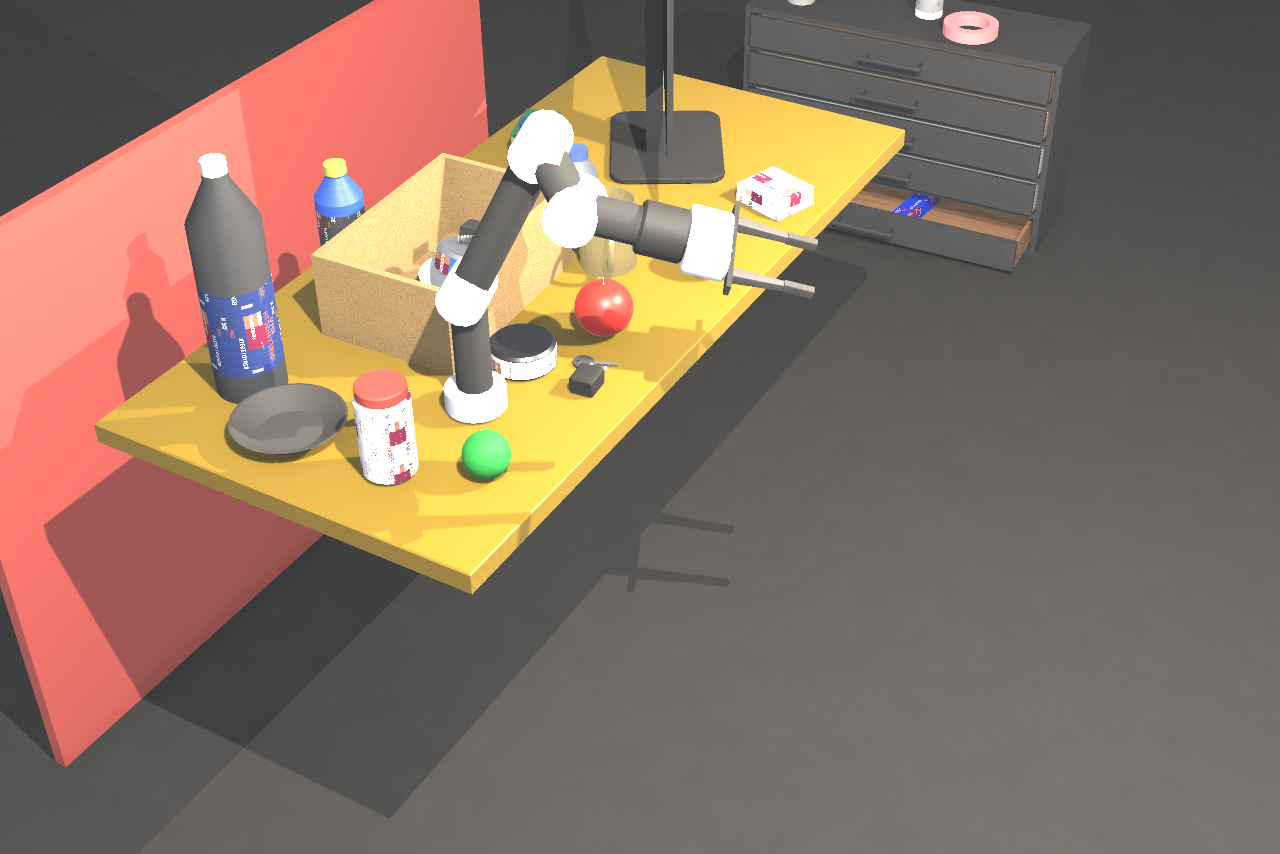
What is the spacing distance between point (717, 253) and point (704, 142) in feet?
2.694

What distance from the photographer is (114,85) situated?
175.74 inches

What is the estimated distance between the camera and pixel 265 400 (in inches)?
80.88

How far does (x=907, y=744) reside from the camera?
8.566ft

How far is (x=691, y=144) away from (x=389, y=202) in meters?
0.551

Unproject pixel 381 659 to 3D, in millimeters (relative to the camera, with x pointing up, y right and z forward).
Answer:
(-378, -420, 2767)

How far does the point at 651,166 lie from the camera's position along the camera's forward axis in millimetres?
2525

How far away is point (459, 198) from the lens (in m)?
2.351

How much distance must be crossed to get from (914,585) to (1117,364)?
81.2 centimetres

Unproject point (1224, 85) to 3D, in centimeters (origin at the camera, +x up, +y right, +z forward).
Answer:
(88.3, 151.1, 440.5)

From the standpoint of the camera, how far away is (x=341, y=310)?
2.152 m

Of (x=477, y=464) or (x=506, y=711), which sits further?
(x=506, y=711)

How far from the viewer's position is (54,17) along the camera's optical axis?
4.815 meters

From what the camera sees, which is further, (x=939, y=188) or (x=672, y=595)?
(x=939, y=188)

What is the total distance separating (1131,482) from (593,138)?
1.217 meters

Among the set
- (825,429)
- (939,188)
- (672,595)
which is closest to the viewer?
(672,595)

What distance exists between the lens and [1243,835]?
2.466 m
